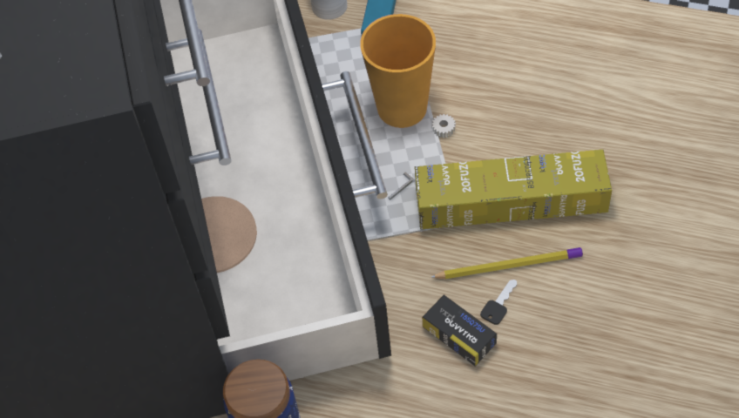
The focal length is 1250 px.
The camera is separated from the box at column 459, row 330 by 1.17 m.
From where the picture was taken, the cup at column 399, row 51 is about 1.31 m away.
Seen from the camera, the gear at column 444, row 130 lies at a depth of 1.31 m.
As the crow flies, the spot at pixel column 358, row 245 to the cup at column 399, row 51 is 0.27 m.
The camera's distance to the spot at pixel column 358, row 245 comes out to 1.12 m.
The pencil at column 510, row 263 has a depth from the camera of 1.22 m.
